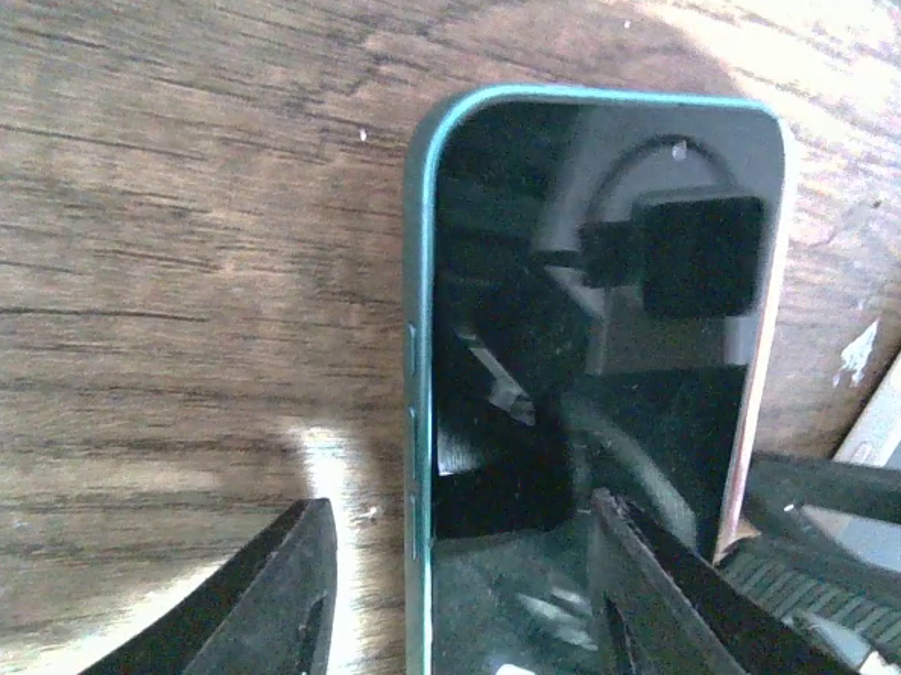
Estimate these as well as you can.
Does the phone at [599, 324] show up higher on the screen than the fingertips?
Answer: yes
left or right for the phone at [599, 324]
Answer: right
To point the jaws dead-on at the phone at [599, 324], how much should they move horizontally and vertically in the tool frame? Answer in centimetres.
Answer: right by 2.2 centimetres and up by 3.0 centimetres
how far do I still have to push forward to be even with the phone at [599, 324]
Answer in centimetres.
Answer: 1.4 centimetres
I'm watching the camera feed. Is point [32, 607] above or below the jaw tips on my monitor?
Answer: below
